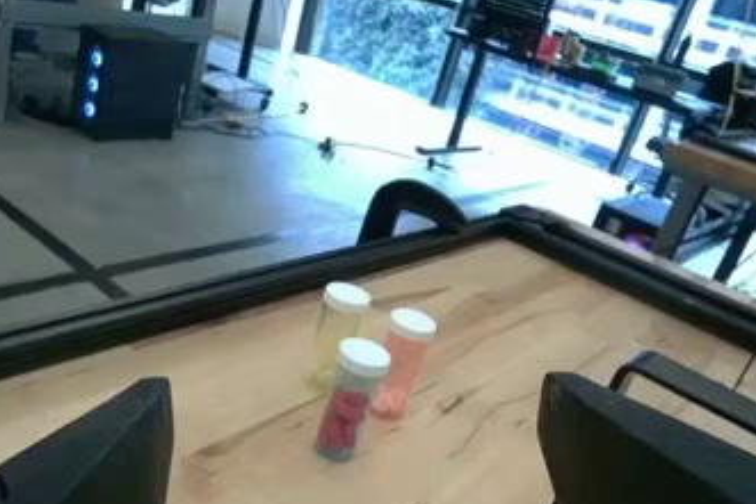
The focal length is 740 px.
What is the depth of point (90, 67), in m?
3.10
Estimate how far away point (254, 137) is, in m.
3.71
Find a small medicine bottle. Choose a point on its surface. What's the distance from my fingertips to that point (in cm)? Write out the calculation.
Where the fingertips would meet: pixel (356, 408), depth ≈ 11.0 cm
Small medicine bottle: pixel (364, 361), depth ≈ 36.6 cm
Ahead = object depth - fingertip depth = 36.6 - 11.0 = 25.6 cm
Right of the fingertips ≈ 2.8 cm
Down from the fingertips ≈ 2.2 cm
Straight-line distance = sqrt(ahead^2 + right^2 + down^2) = sqrt(25.6^2 + 2.8^2 + 2.2^2) = 25.8 cm
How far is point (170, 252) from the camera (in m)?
2.39
